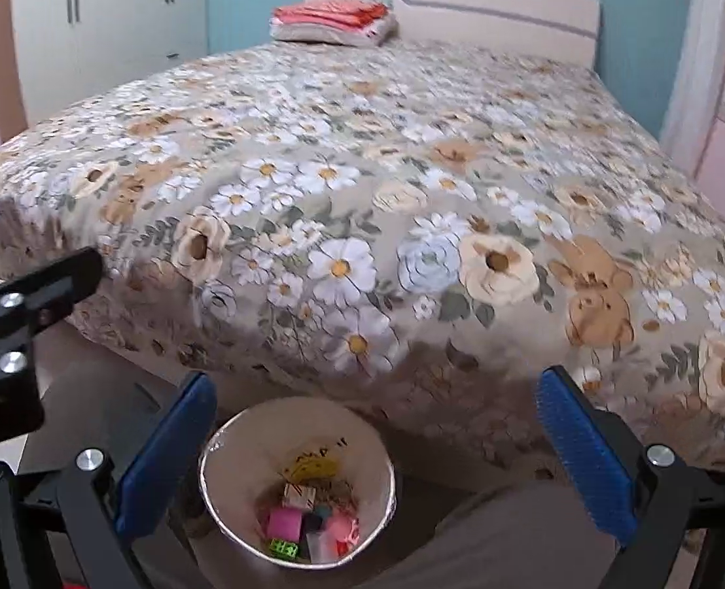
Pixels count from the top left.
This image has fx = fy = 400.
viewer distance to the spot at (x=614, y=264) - 377 mm
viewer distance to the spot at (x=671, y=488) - 56 mm
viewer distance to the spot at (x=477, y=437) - 444 mm
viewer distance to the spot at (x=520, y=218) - 435 mm
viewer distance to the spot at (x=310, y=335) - 409 mm
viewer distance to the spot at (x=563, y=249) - 397 mm
